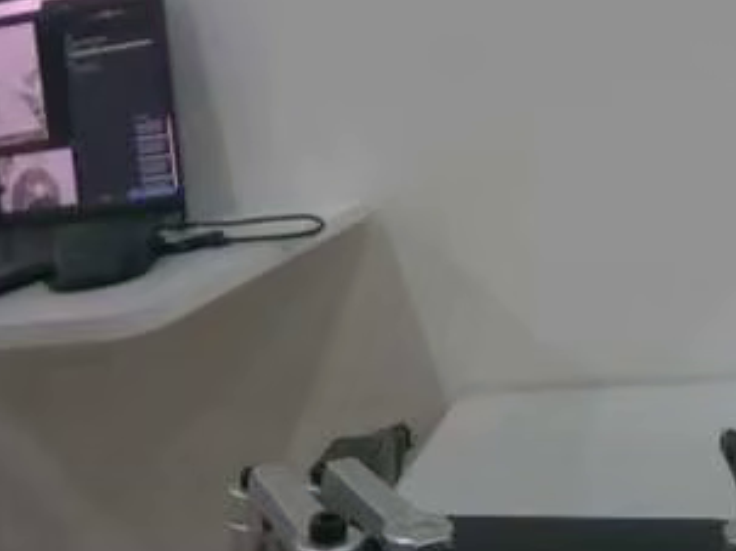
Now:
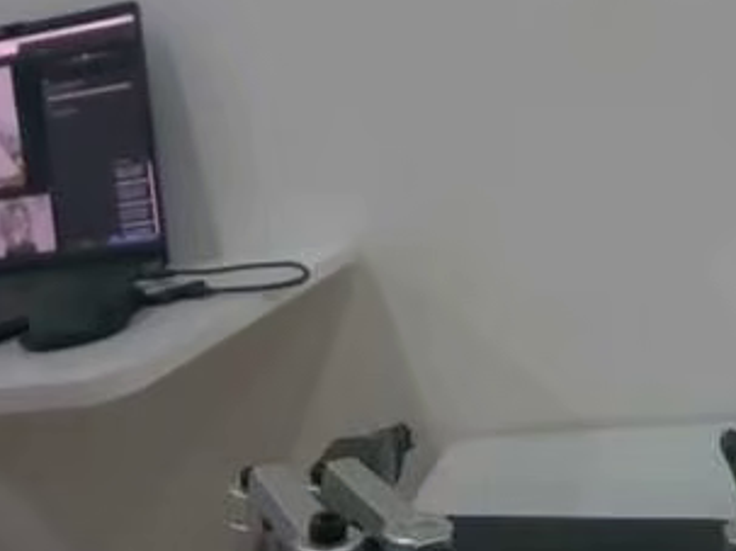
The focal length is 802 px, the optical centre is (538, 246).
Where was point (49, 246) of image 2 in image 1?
[70, 199]
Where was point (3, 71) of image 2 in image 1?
[26, 27]
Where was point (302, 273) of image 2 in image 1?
[318, 224]
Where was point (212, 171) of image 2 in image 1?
[229, 128]
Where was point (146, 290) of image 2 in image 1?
[167, 238]
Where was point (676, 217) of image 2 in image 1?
[684, 178]
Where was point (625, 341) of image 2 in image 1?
[632, 300]
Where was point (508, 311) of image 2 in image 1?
[518, 270]
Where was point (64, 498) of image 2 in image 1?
[83, 448]
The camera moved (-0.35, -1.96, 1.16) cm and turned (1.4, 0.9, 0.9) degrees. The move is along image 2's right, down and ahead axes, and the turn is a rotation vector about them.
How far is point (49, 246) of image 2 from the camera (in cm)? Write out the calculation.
Match in image 1: (70, 199)
Lens distortion: small
Without the rotation = (70, 199) rotated by (-1.4, -0.9, -0.9) degrees = (53, 226)
Shift in y = 226 - 246 = -20 px
Pixels from centre = 226 - 246 = -20 px
Depth = (focal length × move down - pixels from centre × move ahead) / shift = (802 × (-1.96) - (-20) × 1.16) / (-20) = (-1571.92 - (-23.2)) / (-20) = -1548.72 / (-20) = 77.4 cm
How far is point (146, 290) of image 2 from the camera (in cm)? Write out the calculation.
Match in image 1: (167, 238)
Lens distortion: small
Without the rotation = (167, 238) rotated by (-1.4, -0.9, -0.9) degrees = (152, 264)
Shift in y = 264 - 290 = -26 px
Pixels from centre = 264 - 246 = 18 px
Depth = (focal length × move down - pixels from centre × move ahead) / shift = (802 × (-1.96) - 18 × 1.16) / (-26) = (-1571.92 - 20.88) / (-26) = -1592.8 / (-26) = 61.3 cm
